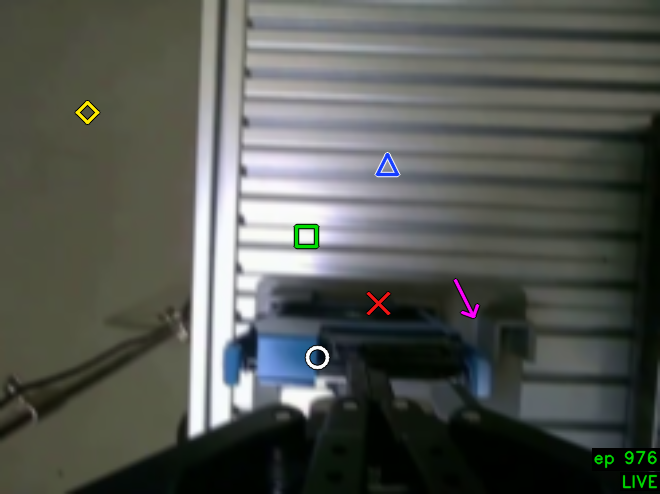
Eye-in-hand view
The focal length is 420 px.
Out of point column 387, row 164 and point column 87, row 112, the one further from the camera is point column 87, row 112.
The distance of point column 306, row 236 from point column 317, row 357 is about 0.17 m.
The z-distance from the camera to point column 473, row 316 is 0.34 m.
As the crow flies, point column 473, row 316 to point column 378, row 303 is 0.08 m.
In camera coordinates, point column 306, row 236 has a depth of 0.34 m.
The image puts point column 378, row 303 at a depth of 0.33 m.
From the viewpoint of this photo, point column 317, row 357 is 0.18 m away.
